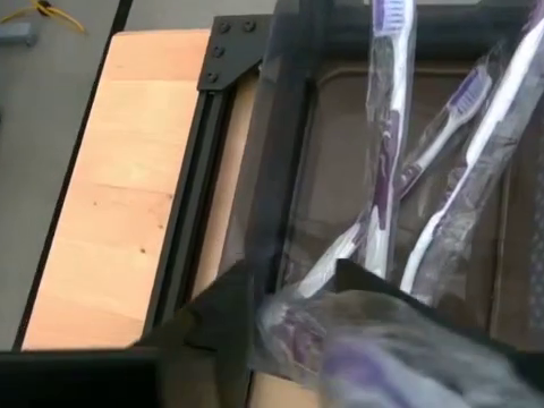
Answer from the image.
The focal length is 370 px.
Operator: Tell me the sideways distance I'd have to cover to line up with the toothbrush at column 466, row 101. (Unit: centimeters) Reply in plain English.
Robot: Centering the tool tip on the toothbrush at column 466, row 101 calls for a sideways translation of 11.0 centimeters to the right.
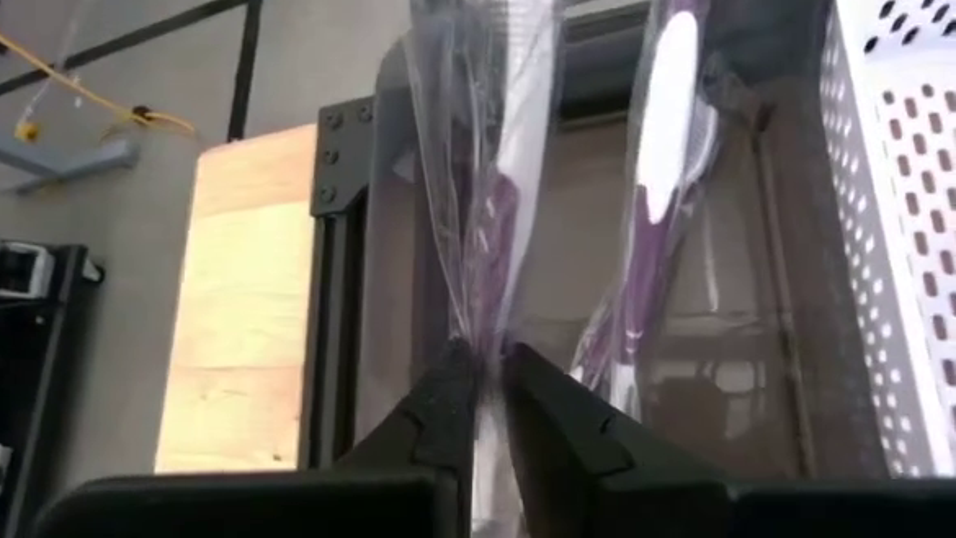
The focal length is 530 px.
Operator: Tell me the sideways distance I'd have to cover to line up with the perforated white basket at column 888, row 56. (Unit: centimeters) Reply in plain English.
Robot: Centering the tool tip on the perforated white basket at column 888, row 56 calls for a sideways translation of 15.2 centimeters to the right.
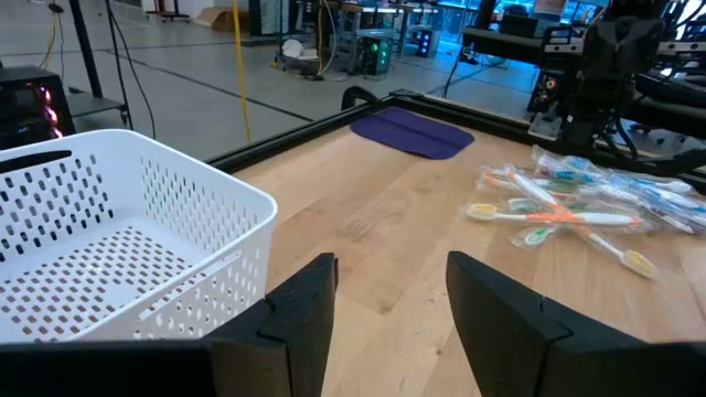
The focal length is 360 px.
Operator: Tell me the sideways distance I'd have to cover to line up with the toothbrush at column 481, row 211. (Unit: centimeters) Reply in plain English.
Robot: Centering the tool tip on the toothbrush at column 481, row 211 calls for a sideways translation of 13.8 centimeters to the right.
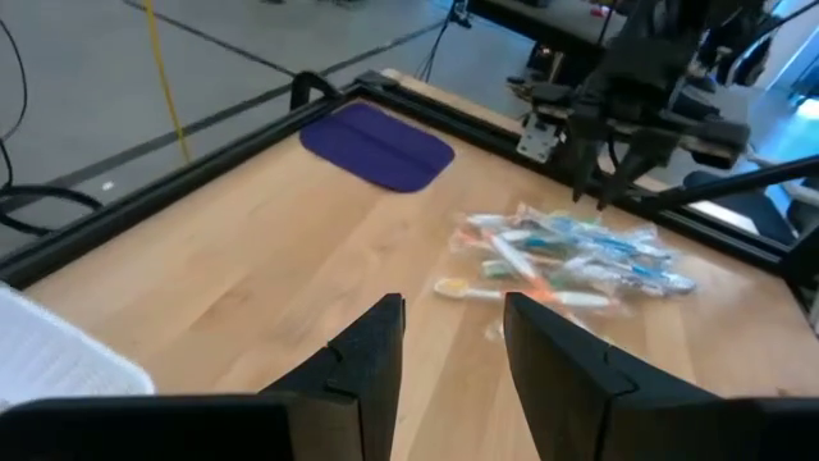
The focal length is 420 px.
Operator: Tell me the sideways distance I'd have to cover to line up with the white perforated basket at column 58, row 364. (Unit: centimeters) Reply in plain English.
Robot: Centering the tool tip on the white perforated basket at column 58, row 364 calls for a sideways translation of 20.0 centimeters to the left.
